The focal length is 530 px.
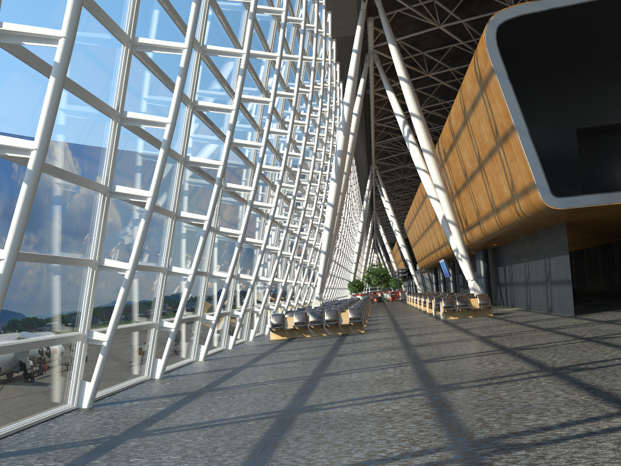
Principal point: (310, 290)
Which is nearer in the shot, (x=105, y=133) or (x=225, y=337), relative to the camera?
(x=105, y=133)

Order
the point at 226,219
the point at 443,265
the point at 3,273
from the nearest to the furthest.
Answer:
the point at 3,273 → the point at 226,219 → the point at 443,265

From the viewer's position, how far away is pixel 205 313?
13932 mm

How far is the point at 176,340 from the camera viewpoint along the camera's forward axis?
12176mm

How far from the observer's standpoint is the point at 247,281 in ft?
58.5

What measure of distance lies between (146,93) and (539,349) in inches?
330

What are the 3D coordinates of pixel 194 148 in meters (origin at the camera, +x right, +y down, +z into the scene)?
(-2.47, -3.02, 11.35)

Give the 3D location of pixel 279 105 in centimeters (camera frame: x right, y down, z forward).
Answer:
(-107, -633, 1828)

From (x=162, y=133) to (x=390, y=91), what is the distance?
21.7 metres

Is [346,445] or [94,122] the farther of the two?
[94,122]

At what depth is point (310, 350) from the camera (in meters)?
13.7

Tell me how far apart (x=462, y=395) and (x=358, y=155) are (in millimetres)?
45718

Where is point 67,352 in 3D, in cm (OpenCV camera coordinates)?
(-355, 89, 779)

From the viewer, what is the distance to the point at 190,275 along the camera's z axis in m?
10.7

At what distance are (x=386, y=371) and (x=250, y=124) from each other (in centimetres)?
910

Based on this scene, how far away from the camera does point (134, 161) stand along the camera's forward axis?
884 centimetres

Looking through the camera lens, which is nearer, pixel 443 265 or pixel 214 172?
pixel 214 172

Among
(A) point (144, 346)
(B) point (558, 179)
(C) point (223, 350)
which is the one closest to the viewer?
(A) point (144, 346)

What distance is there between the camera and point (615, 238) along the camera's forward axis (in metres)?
29.5

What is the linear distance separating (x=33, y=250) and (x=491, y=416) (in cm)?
572

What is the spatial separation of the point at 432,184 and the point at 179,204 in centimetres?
1886

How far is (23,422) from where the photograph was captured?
703 centimetres

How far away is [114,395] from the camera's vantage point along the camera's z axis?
9.10 meters
